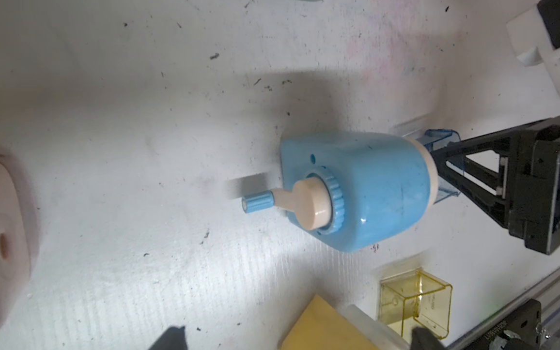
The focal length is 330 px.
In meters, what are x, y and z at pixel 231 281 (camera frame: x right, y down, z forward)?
(-0.031, 0.066, 0.221)

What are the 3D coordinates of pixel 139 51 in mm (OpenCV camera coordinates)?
(-76, -63, 178)

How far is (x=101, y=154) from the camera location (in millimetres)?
178

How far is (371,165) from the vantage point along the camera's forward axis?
0.16 m

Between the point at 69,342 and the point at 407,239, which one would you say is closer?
the point at 69,342

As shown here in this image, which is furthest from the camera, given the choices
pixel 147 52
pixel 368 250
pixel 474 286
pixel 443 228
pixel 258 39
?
pixel 474 286

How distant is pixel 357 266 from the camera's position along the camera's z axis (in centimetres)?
27.1

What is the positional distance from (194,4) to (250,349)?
21.5 cm

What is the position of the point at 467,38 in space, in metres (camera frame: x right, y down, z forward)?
(0.181, -0.124, 0.298)

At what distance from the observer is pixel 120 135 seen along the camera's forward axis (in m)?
0.18

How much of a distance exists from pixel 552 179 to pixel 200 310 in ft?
0.76

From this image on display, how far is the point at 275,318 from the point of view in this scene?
0.24 meters

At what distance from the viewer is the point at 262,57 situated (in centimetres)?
20.9

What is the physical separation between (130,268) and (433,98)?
10.62 inches

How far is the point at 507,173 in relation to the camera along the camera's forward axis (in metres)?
0.23

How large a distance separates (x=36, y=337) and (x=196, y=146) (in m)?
0.12

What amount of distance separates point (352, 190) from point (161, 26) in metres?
0.13

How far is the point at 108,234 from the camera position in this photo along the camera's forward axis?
185mm

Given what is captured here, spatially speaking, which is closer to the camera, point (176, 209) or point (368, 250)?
point (176, 209)

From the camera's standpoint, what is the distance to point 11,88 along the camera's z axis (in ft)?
0.52

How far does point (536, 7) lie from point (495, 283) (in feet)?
0.96

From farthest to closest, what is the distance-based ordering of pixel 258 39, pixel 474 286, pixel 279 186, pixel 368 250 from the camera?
1. pixel 474 286
2. pixel 368 250
3. pixel 279 186
4. pixel 258 39

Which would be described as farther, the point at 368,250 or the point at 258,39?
the point at 368,250
